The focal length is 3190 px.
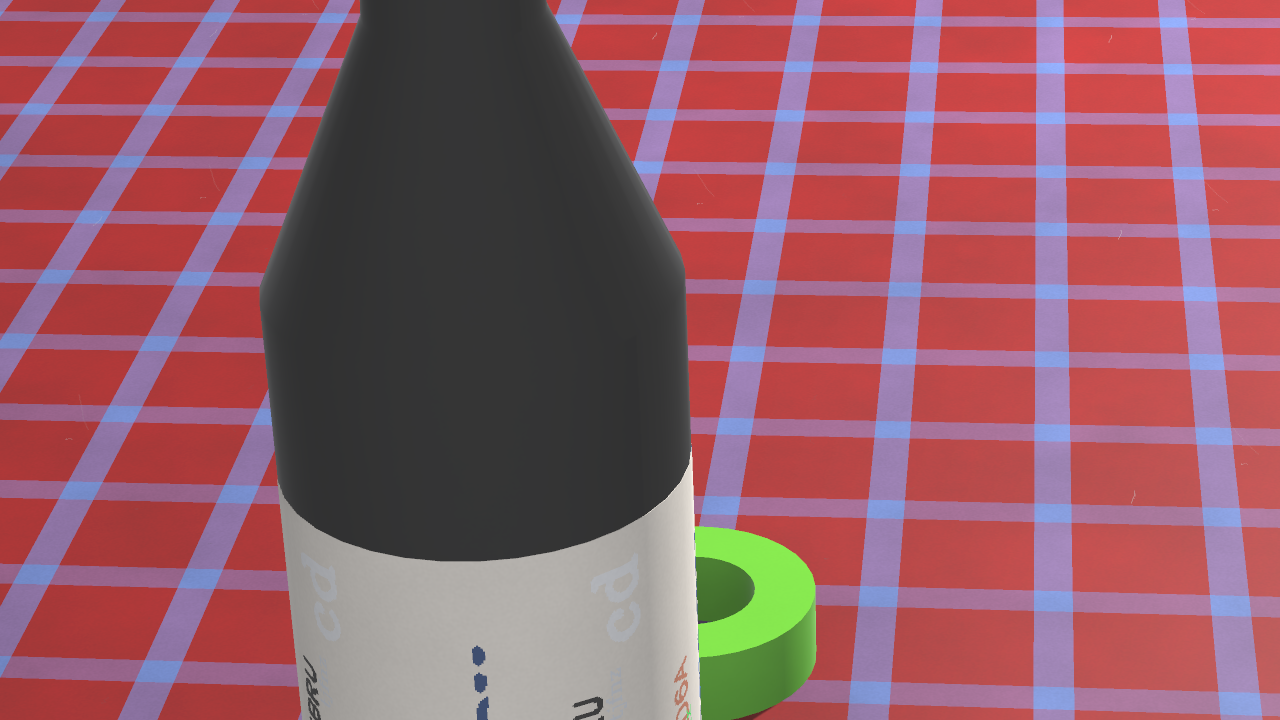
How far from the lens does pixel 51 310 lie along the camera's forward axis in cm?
98.7

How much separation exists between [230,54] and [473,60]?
65.4 centimetres

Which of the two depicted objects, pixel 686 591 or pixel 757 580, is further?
pixel 757 580

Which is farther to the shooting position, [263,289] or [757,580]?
[757,580]

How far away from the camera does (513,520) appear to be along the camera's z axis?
54.8 centimetres

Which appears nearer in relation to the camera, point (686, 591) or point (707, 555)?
point (686, 591)

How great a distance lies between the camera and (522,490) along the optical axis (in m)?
0.546

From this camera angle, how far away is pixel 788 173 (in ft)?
3.469

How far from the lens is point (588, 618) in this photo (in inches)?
22.14

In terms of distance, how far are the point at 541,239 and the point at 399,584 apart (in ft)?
0.222

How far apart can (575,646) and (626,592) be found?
0.043 feet

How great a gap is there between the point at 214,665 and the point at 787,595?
146mm

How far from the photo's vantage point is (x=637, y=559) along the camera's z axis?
56.5 centimetres

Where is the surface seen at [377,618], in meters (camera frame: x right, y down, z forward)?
(-0.046, 0.046, 0.562)

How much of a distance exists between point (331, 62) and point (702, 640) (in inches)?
17.60

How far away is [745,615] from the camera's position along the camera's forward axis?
0.779 m

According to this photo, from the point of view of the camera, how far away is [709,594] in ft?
2.653

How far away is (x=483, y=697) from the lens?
0.564 meters

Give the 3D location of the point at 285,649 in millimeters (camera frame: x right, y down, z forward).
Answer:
(-90, 73, 808)

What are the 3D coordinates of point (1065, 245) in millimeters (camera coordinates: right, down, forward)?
(134, -36, 1001)
